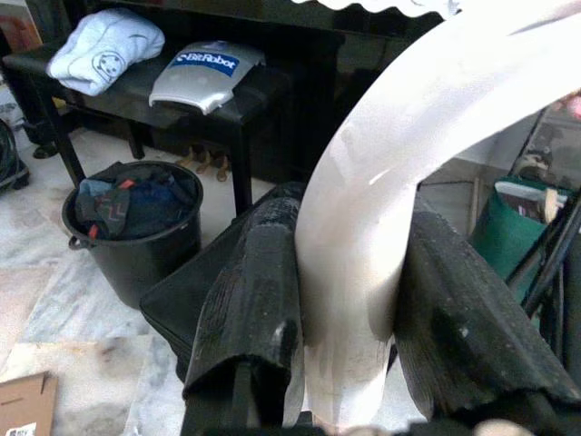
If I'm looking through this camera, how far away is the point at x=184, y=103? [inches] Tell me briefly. Looking through the camera, the point at x=184, y=103 is about 27.4 in away.
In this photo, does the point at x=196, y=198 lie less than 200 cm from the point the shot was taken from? yep
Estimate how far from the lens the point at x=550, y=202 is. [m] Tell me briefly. From the lens, the point at x=550, y=202 is about 0.877 m away.
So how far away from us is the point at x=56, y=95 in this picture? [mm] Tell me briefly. The point at x=56, y=95 appears at a camera distance of 940 mm.
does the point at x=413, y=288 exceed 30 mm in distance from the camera yep
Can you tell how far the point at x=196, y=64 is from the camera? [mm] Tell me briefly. The distance between the lens and the point at x=196, y=64 is 756 mm.
